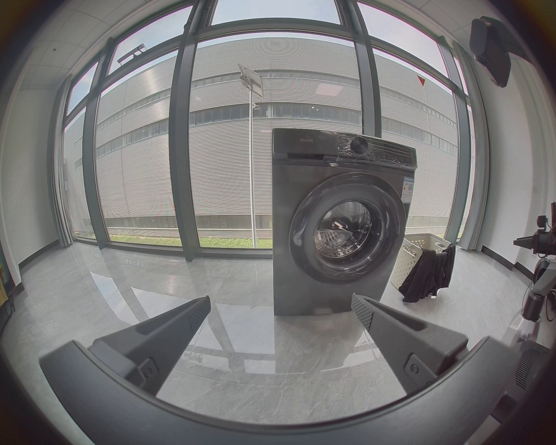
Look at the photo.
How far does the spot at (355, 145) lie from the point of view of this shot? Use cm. Roughly 43.6 centimeters.
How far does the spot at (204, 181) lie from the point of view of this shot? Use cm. Roughly 111.9 centimeters.
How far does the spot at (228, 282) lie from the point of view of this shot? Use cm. Roughly 94.9 centimeters.
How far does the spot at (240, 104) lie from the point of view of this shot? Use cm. Roughly 93.2 centimeters.
